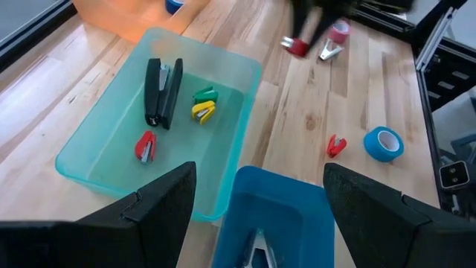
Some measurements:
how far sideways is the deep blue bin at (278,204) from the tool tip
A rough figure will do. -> right: 46 millimetres
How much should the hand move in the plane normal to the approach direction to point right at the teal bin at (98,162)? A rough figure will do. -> left: 199 millimetres, then down: 86 millimetres
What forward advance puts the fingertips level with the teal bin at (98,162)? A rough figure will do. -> 191 millimetres
